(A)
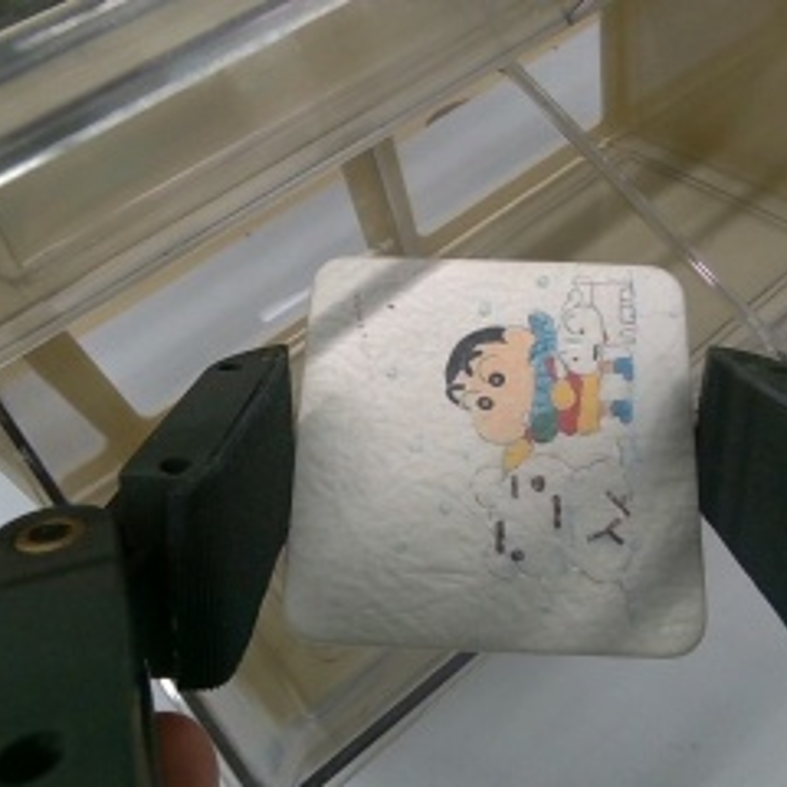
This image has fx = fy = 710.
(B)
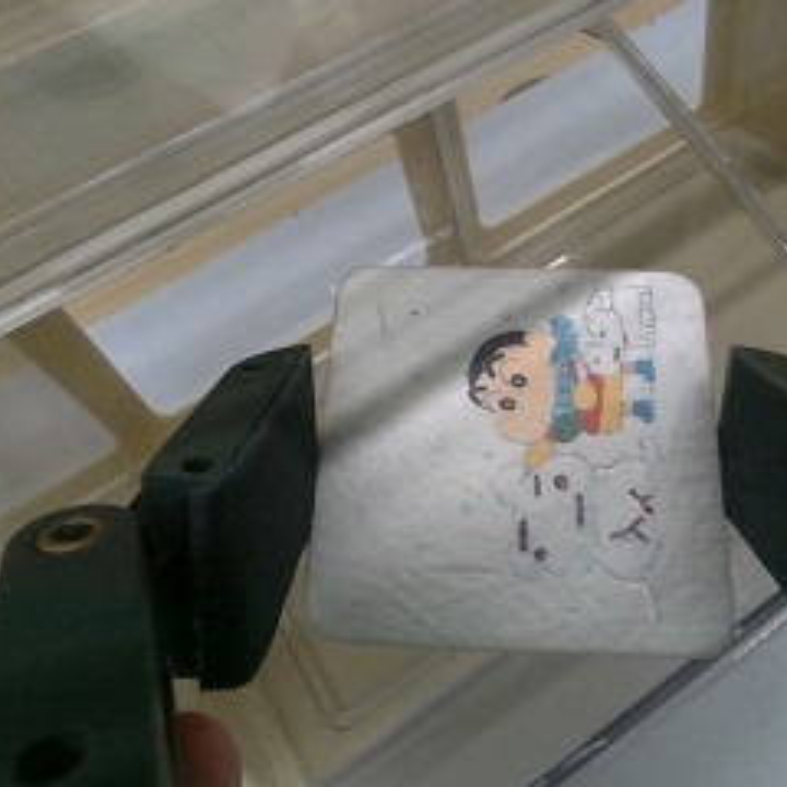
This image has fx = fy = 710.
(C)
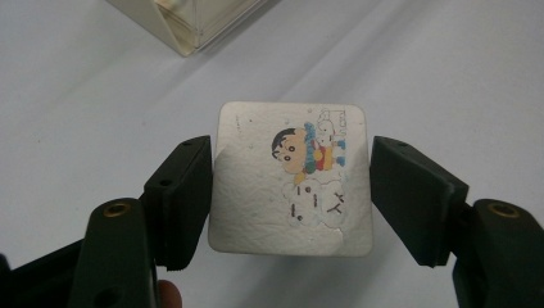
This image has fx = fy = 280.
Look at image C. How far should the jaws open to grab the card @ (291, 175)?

5.1 centimeters

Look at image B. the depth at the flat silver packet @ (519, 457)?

8.9 centimeters

